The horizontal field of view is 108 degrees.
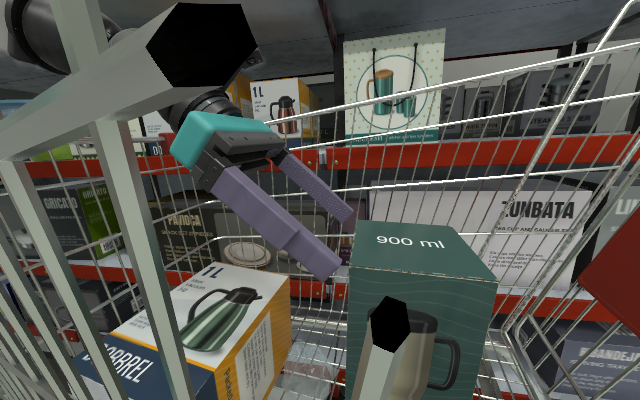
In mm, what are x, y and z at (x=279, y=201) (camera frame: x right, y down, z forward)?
(-123, 5, 704)

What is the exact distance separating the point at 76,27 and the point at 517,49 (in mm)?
1720

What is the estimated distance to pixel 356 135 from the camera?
0.702m

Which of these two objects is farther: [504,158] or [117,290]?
[117,290]

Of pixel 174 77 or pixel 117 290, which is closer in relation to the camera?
pixel 174 77

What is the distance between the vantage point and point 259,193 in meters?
0.184

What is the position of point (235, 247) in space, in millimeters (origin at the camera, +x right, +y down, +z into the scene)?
(-248, 139, 681)

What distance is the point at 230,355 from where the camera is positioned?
249mm

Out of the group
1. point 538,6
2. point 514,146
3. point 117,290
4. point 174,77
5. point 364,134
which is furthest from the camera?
point 117,290

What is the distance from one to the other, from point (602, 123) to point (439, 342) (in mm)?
2996

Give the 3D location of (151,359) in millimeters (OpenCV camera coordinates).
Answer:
(-173, 164, 239)

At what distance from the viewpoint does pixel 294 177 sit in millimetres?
321

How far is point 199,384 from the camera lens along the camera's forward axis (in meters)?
0.214

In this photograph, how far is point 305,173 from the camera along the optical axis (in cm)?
31.7

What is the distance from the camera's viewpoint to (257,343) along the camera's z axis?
30.1cm

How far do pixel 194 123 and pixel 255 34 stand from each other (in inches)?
34.85

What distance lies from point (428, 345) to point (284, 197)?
37.75 inches

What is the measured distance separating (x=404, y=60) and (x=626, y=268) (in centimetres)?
59.4

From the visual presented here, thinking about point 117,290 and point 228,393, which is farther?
point 117,290

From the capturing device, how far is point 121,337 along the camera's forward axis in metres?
0.265

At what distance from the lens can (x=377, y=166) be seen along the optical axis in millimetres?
527

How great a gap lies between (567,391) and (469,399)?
0.729 metres

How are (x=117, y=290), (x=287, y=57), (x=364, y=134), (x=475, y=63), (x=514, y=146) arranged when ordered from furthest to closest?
1. (x=475, y=63)
2. (x=287, y=57)
3. (x=117, y=290)
4. (x=364, y=134)
5. (x=514, y=146)
